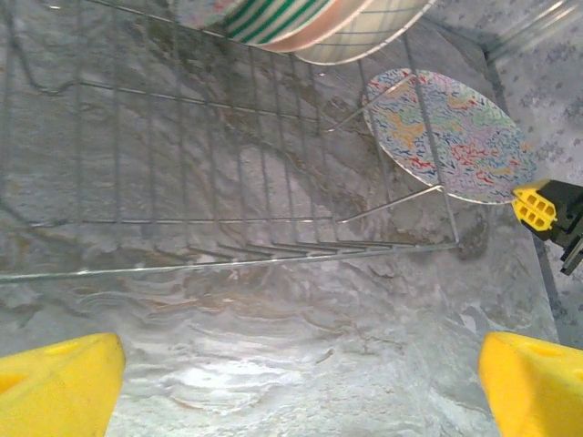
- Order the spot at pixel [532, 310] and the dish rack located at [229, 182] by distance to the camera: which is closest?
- I'd say the dish rack located at [229, 182].
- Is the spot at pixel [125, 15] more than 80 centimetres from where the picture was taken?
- No
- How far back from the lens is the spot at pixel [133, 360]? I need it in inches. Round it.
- The depth is 10 inches.
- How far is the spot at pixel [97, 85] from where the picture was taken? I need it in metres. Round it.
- It's roughly 0.30 metres from the lens.
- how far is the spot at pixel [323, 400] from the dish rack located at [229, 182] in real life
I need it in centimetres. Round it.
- Just about 23 centimetres.
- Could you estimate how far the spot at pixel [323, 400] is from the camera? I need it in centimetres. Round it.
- It's about 34 centimetres away.
